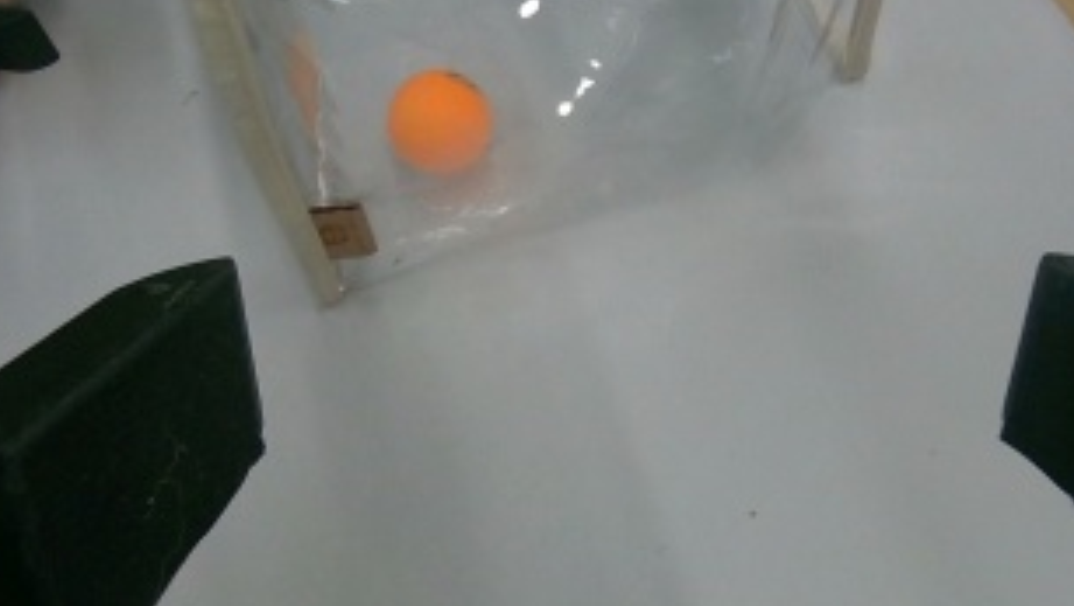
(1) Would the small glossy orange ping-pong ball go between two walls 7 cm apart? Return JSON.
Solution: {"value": true}
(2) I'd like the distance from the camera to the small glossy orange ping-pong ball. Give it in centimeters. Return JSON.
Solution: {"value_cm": 30.6}
